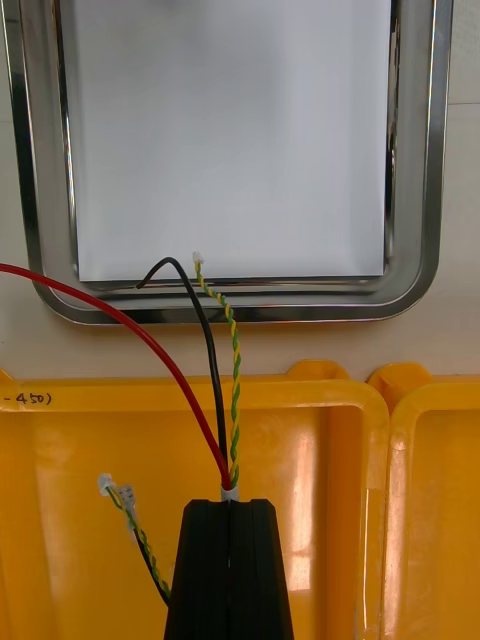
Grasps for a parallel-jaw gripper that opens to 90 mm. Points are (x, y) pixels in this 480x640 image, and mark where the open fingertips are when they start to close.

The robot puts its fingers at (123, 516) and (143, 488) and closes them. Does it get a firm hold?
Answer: Yes

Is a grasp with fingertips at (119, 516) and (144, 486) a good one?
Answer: Yes

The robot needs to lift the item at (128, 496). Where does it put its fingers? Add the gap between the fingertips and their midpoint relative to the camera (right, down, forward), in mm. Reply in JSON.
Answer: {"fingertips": [[96, 469], [151, 522]], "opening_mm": 60, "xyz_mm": [-82, 135, 300]}

